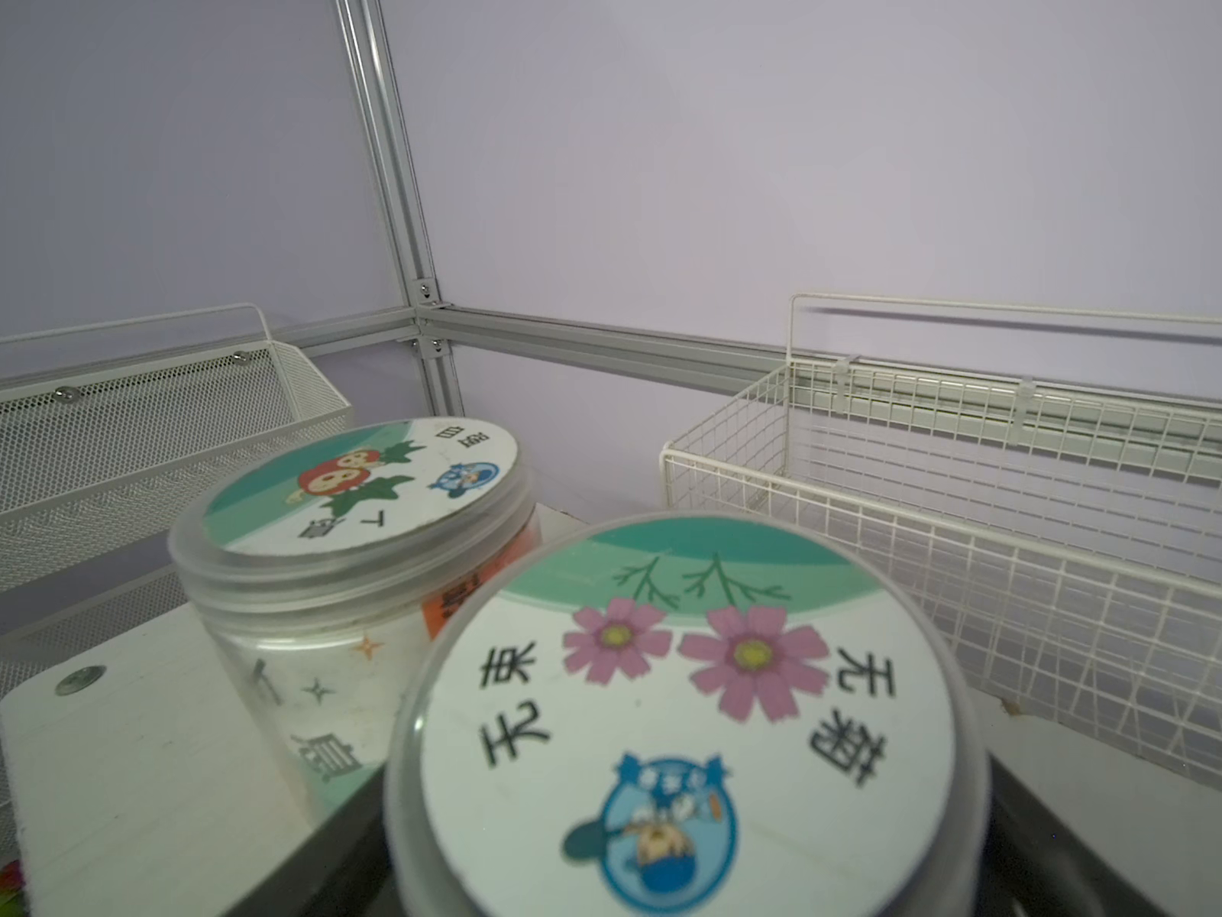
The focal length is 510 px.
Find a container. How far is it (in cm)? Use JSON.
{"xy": [687, 720], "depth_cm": 6.7}
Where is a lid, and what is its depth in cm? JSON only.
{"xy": [387, 504], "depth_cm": 12.5}
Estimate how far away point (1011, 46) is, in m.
0.253
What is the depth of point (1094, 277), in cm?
26.4
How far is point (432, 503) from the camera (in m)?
0.125
